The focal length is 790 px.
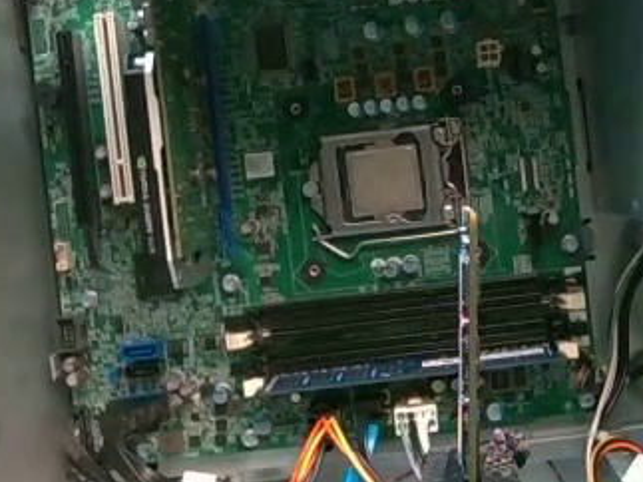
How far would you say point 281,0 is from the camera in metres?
0.360

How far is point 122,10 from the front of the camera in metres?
0.370

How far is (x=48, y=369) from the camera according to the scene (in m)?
0.371

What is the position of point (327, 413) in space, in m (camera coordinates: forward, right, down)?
(0.353, 0.004, 0.074)

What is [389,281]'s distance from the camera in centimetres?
36.5

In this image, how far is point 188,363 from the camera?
37.9cm

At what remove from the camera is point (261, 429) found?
369 millimetres

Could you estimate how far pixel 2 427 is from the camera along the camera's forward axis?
1.101 ft

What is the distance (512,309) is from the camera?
350 millimetres

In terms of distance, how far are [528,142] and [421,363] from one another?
0.111 m

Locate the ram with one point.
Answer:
(468, 325)

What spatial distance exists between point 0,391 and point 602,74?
0.276m

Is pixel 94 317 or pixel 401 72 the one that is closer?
pixel 401 72

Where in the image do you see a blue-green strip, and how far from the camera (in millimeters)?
(363, 377), 342 millimeters

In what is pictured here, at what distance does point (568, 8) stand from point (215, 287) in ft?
0.683

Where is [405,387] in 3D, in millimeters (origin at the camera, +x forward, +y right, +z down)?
(356, 38, 65)

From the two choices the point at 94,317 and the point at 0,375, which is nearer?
the point at 0,375

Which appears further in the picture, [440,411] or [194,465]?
[194,465]

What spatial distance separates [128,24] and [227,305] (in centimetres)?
13.5
